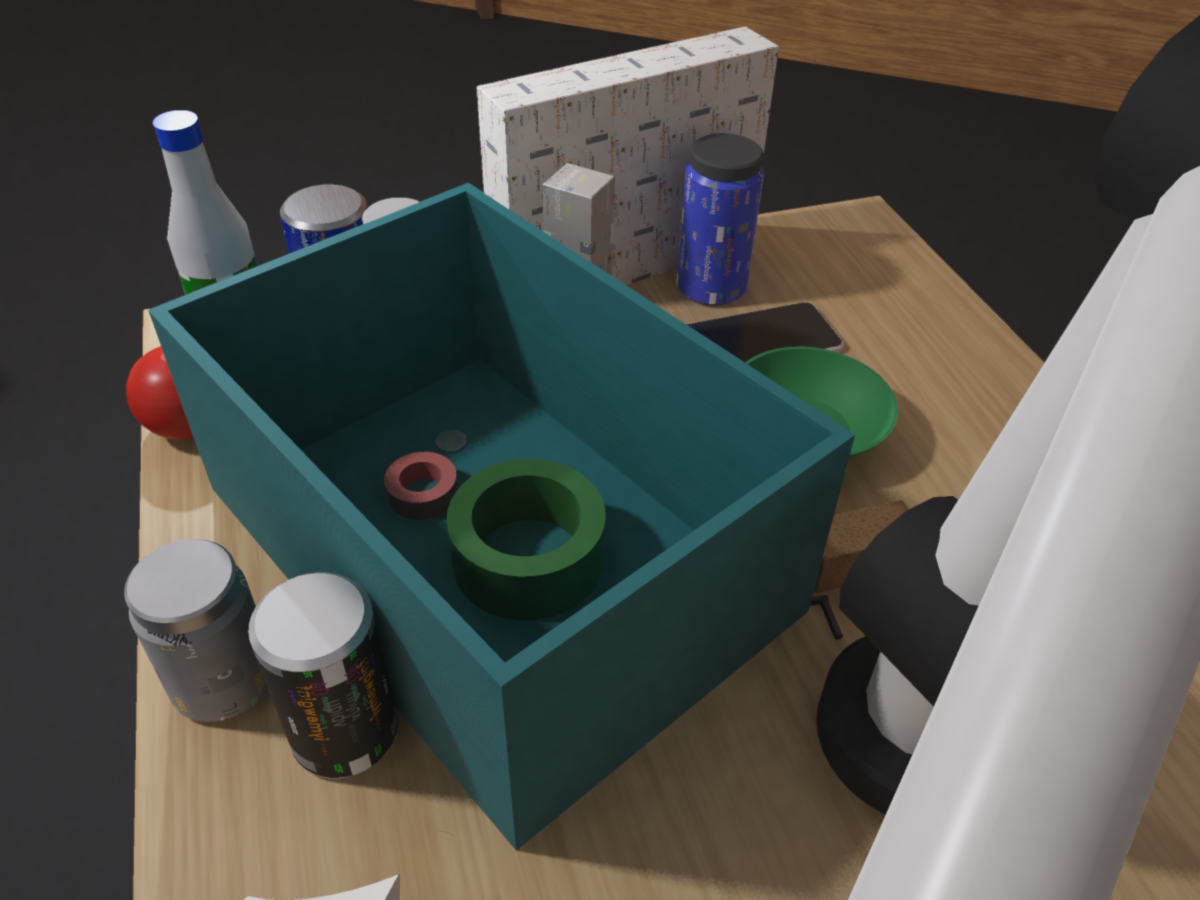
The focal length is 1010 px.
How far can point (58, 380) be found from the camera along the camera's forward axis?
1796 millimetres

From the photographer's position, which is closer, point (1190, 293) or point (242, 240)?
point (1190, 293)

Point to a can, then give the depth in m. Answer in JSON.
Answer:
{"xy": [325, 673], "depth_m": 0.533}

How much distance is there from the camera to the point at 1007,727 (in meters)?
0.32

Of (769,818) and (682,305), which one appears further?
(682,305)

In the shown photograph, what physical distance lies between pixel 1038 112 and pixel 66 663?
100.25 inches

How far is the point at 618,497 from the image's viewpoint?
0.78m

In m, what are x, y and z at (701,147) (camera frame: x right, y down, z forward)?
(0.089, -0.266, 0.887)

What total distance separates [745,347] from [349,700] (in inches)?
19.61

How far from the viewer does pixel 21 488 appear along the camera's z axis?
5.268ft

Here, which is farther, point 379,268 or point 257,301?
point 379,268

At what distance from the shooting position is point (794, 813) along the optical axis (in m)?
0.60

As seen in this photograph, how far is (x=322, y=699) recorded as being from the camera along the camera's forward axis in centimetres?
54.7

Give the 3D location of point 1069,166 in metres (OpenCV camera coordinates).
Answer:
(1.131, -0.683, 2.430)

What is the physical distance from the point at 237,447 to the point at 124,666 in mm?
883

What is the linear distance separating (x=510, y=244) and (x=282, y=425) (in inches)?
8.89

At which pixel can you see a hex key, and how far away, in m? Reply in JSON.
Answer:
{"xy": [828, 614], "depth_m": 0.698}

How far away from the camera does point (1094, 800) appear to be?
30.9 centimetres

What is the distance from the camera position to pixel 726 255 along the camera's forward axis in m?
0.92
